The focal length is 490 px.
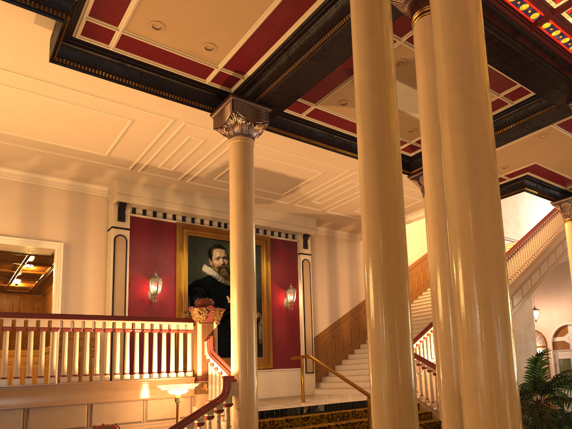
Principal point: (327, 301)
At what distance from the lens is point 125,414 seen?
6632mm

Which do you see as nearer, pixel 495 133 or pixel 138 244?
pixel 495 133

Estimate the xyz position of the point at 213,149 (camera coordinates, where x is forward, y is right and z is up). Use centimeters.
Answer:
(908, -212, 284)

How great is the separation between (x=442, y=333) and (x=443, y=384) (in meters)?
0.43

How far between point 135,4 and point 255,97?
1.95 m

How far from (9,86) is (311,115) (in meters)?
4.38

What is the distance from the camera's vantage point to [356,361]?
1359 centimetres

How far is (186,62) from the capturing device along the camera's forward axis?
6.42 meters

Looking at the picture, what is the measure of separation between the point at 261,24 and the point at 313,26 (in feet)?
2.06

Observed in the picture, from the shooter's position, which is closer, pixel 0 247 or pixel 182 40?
pixel 182 40

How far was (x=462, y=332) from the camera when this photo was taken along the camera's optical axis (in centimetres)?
304

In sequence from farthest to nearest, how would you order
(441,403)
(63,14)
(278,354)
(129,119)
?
(278,354) > (129,119) > (63,14) > (441,403)

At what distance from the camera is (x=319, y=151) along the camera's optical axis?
9405 mm

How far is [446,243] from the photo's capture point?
424cm

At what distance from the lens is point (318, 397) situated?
10973 millimetres

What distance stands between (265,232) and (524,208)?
14401mm

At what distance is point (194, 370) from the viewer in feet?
24.3

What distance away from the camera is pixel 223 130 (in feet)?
22.9

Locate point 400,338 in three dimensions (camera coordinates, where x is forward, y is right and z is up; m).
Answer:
(3.59, 0.57, -0.28)

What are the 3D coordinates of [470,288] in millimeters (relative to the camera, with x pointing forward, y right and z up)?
(3020, 906, 78)

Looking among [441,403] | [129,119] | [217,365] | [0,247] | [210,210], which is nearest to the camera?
[441,403]

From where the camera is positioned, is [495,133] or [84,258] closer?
[495,133]

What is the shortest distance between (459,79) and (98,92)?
19.8ft
